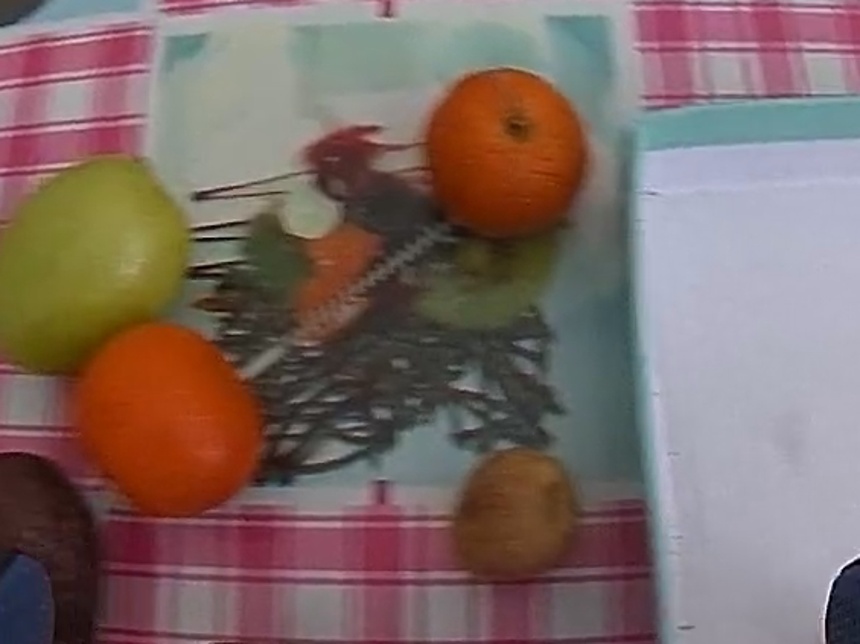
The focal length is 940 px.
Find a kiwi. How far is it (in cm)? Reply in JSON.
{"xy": [515, 510], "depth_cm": 17.0}
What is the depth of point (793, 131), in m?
0.193
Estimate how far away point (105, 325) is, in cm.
18.2
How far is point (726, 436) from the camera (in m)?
0.190
